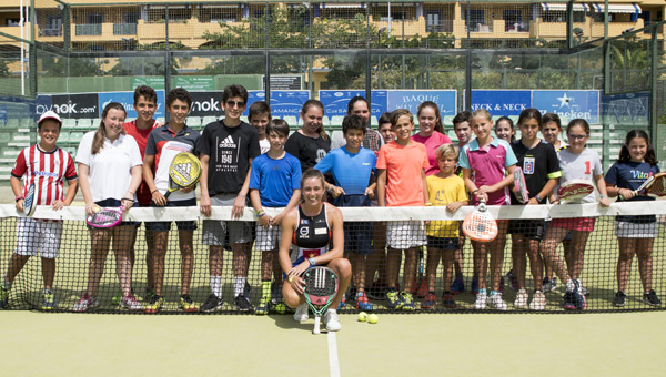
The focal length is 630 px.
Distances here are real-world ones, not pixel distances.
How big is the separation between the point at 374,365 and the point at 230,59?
37.0 ft

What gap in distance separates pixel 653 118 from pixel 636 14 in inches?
1060

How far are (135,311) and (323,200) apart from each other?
6.13 feet

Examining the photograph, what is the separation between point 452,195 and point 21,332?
145 inches

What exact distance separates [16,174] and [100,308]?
1406 millimetres

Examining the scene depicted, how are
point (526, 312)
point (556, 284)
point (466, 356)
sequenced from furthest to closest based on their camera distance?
point (556, 284) → point (526, 312) → point (466, 356)

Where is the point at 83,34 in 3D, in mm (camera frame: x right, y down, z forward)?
(-6043, -3728, 15211)

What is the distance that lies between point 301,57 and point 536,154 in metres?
9.25

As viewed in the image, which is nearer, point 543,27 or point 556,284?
point 556,284

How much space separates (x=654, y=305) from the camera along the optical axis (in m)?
5.48

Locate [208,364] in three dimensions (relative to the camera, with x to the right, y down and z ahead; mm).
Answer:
(-810, 1142, 4070)

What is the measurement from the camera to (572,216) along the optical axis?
5336mm

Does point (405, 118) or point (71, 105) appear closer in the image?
point (405, 118)

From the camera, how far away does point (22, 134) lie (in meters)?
12.9

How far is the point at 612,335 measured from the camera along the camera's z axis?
4.68 meters

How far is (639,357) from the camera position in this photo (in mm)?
4180

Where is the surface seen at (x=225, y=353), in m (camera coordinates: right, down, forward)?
(-0.73, 1.13, 4.30)

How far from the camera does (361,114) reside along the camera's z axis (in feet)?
19.7

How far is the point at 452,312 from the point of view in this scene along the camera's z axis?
17.6 ft

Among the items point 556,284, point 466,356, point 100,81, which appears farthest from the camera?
point 100,81

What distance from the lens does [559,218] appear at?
218 inches

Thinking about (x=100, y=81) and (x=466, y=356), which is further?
(x=100, y=81)

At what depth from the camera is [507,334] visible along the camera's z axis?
471 cm
